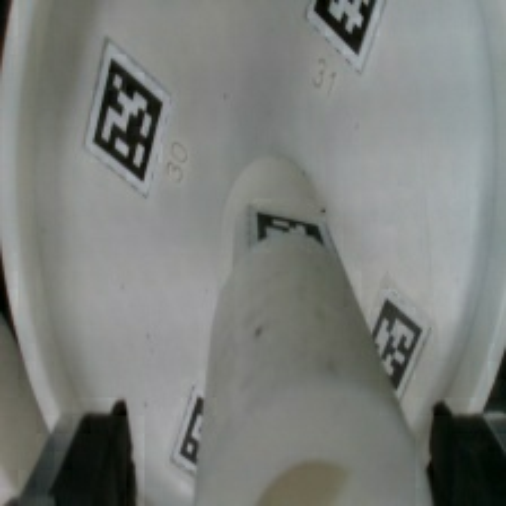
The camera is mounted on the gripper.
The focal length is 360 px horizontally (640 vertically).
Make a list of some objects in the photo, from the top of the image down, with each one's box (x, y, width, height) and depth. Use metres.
- white round tray: [0, 0, 506, 504]; 0.152 m
- white plastic cylinder: [197, 160, 234, 346]; 0.054 m

